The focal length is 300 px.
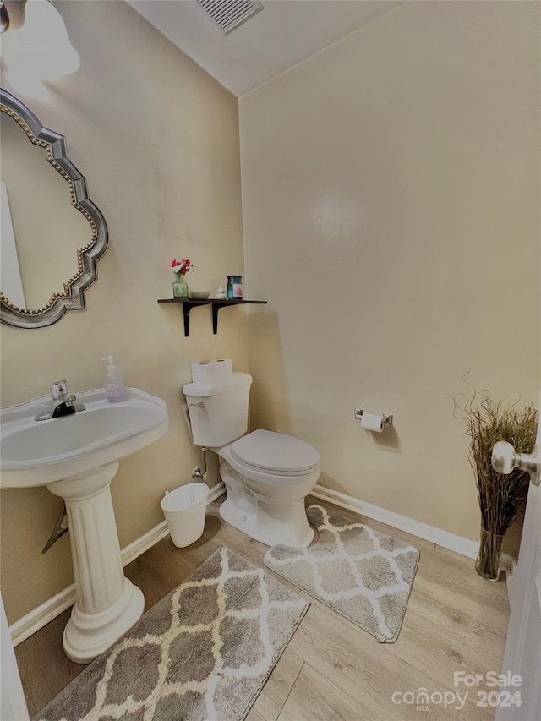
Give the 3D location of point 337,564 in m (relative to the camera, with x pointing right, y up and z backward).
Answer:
(0.31, -0.95, -1.40)

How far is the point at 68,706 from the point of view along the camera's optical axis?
92cm

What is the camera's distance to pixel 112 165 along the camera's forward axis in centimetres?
129

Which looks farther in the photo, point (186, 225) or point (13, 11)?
point (186, 225)

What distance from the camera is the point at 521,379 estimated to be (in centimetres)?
124

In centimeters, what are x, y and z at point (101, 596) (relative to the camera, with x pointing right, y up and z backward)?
(-63, -88, -111)

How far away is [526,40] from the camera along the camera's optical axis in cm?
112

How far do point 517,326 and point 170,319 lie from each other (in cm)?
157

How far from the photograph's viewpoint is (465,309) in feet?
4.35

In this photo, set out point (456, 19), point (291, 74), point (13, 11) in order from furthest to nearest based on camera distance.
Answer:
point (291, 74)
point (456, 19)
point (13, 11)

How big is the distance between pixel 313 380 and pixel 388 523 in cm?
89

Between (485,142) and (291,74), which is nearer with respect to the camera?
(485,142)

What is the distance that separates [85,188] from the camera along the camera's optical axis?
3.93 feet

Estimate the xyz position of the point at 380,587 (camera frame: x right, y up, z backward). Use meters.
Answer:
(0.47, -0.97, -1.28)

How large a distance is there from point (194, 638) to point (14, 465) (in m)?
0.90

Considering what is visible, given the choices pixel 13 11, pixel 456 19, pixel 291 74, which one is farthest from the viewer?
pixel 291 74

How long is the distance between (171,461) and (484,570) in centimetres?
156

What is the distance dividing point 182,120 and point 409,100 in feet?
3.64

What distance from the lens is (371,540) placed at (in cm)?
153

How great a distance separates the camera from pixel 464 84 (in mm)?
1235

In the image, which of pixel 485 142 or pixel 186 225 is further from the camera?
pixel 186 225

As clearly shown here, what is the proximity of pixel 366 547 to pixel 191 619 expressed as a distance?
2.81 ft

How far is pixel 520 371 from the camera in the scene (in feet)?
4.07
